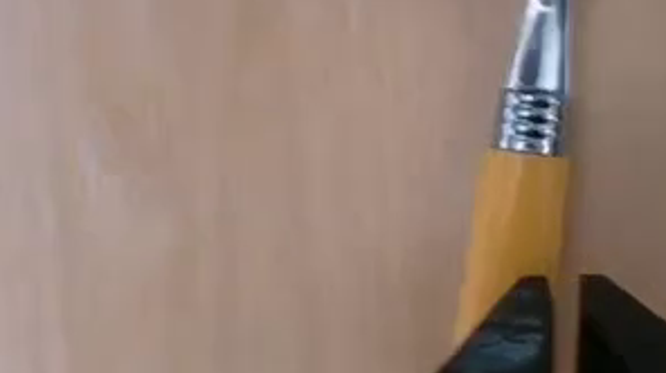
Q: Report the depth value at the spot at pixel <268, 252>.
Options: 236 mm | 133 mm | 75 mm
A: 133 mm
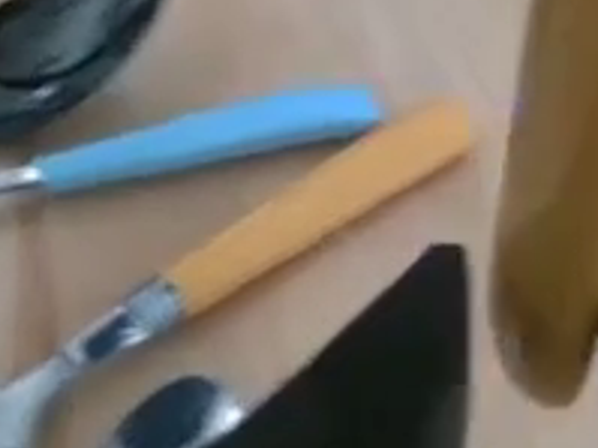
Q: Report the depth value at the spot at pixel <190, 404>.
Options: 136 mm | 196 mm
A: 196 mm
